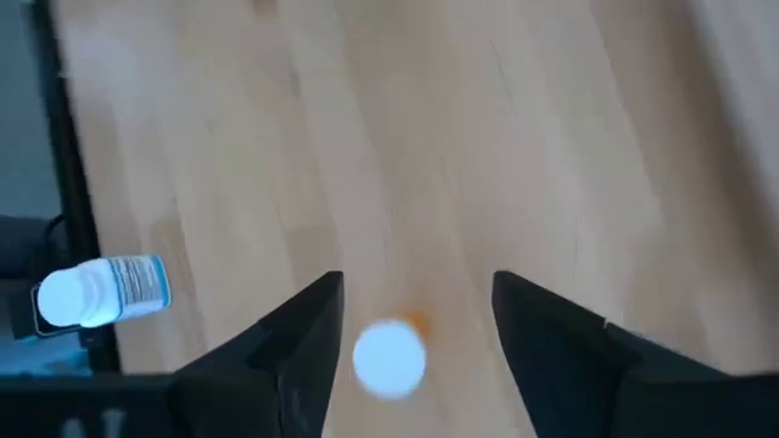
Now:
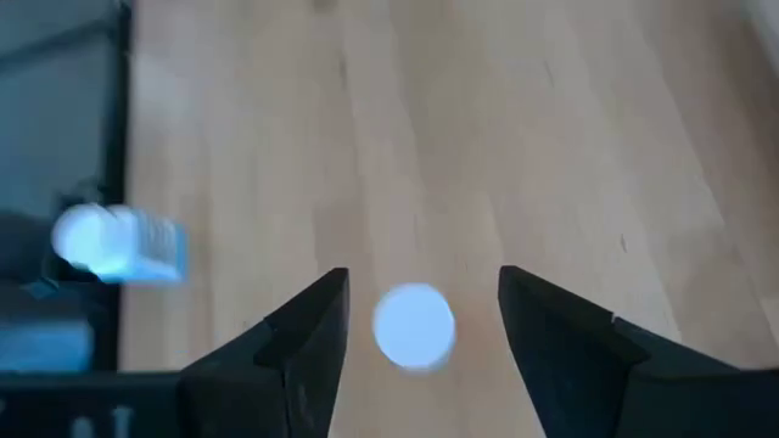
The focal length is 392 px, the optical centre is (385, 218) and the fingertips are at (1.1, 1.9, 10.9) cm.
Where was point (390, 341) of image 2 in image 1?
[368, 373]
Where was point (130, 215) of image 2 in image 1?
[105, 266]
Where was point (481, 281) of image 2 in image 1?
[453, 291]
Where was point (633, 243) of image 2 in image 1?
[584, 246]
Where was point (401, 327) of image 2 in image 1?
[377, 361]
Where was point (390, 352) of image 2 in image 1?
[368, 379]
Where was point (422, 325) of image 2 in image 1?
[396, 357]
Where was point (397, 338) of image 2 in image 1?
[375, 371]
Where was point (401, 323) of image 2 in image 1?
[376, 356]
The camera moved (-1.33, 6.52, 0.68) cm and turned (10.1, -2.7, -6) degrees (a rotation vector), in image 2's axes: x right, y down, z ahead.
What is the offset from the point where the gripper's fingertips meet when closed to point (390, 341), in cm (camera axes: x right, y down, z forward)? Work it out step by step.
Same point in image 1: (368, 373)
Lens distortion: small
With the camera's turn undone = (368, 373) rotated by (-10.1, 2.7, 6) degrees = (364, 457)
Parallax in y = 457 - 341 = 116 px
Pixels from centre = 457 - 218 = 239 px
Depth = (focal length * move down - pixels from centre * move ahead) / parallax = (392 * 6.52 - 239 * 0.68) / 116 = (2555.84 - 162.52) / 116 = 2393.32 / 116 = 20.6 cm
Right of the camera = (x - centre x) * depth / focal length = (390 - 385) * 20.6 / 392 = 0.3 cm
Down from the camera = (y - centre y) * depth / focal length = (341 - 218) * 20.6 / 392 = 6.5 cm
From the fingertips = (right, down, depth) - fingertips = (0.3, 6.5, 20.6) - (1.1, 1.9, 10.9) = (-0.8, 4.6, 9.7) cm
Would the fingertips close on that exact spot? no
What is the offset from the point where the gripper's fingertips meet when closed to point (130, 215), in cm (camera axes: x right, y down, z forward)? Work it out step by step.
Same point in image 1: (105, 266)
Lens distortion: small
With the camera's turn undone = (105, 266) rotated by (-10.1, 2.7, 6) degrees = (117, 306)
Parallax in y = 306 - 215 = 91 px
Pixels from centre = 306 - 218 = 88 px
Depth = (focal length * move down - pixels from centre * move ahead) / parallax = (392 * 6.52 - 88 * 0.68) / 91 = (2555.84 - 59.84) / 91 = 2496 / 91 = 27.4 cm
Right of the camera ≈ -18.0 cm
Down from the camera ≈ -0.1 cm
From the fingertips = (right, down, depth) - fingertips = (-18.0, -0.1, 27.4) - (1.1, 1.9, 10.9) = (-19.1, -2.0, 16.5) cm
Would the fingertips close on that exact spot? no
